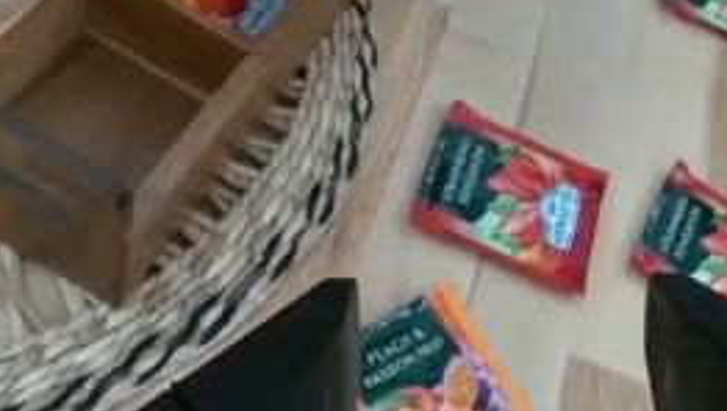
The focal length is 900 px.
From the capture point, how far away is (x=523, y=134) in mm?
388

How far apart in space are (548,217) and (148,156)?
157 mm

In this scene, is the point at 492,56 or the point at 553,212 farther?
the point at 492,56

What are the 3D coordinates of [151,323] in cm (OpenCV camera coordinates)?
(-6.8, 3.8, 29.7)

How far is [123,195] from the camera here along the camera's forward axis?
246 millimetres

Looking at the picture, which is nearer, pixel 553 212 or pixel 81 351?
pixel 81 351

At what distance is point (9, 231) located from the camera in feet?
0.941

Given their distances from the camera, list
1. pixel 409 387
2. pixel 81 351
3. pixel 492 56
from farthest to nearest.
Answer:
pixel 492 56
pixel 409 387
pixel 81 351

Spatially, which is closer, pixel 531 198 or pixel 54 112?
pixel 54 112

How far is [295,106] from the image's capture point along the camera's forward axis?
1.169 ft

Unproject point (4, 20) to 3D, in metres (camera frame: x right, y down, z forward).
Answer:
(-0.109, -0.057, 0.279)

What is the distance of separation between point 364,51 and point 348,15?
0.064 ft

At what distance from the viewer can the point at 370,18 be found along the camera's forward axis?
0.396 m

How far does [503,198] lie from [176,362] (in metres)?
0.143

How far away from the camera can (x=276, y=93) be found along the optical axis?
34.9 cm

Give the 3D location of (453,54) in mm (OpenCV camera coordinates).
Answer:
(41, -68, 399)

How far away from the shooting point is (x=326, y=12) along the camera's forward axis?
0.349 m

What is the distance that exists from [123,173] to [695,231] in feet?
0.777

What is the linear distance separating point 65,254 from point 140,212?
0.036 m

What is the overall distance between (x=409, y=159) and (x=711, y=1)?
215mm

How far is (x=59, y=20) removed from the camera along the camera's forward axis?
1.007 ft

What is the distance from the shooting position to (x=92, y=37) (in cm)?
33.0

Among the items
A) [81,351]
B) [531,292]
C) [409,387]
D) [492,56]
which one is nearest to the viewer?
[81,351]
